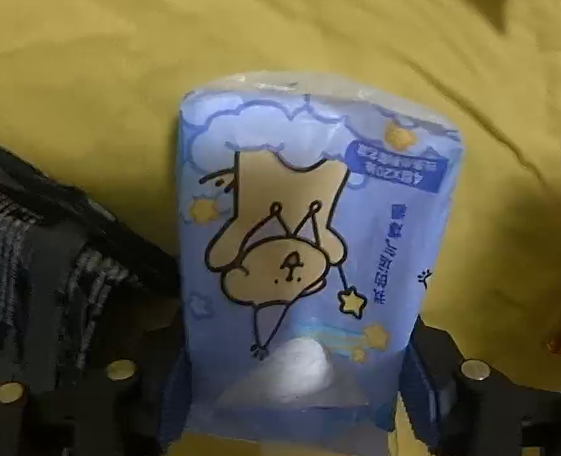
<question>Less than 200 millimetres between the lens and the spot at [354, 352]?</question>
<answer>Yep</answer>
<question>Depth check: is the spot at [216, 110] in front of the spot at [81, 330] from the camera's point of view?</question>
<answer>Yep</answer>
<question>Say whether the spot at [259, 303] is located less than 100 millimetres from the camera that shot this.</question>
<answer>Yep</answer>
<question>Report the point-to-point distance between the spot at [259, 303] and the spot at [354, 352].</question>
<answer>Approximately 26 millimetres</answer>
<question>How far from the camera would you say the spot at [213, 161] is?</question>
<answer>Approximately 76 millimetres</answer>
<question>What's the distance to the spot at [22, 322] from the camera position?</question>
<answer>Approximately 93 millimetres</answer>
<question>How far from the spot at [81, 330] is the spot at [22, 322]?</question>
<answer>Approximately 19 millimetres</answer>
